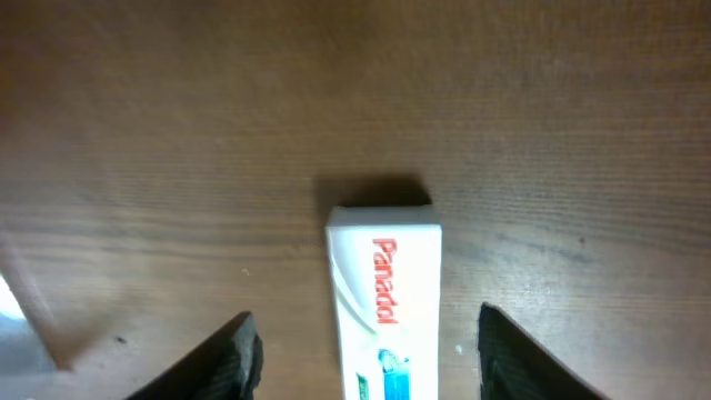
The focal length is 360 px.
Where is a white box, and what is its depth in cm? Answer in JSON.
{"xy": [383, 239], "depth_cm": 16.1}
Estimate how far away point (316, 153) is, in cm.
17.6
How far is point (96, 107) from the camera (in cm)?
18.0
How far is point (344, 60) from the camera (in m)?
0.159
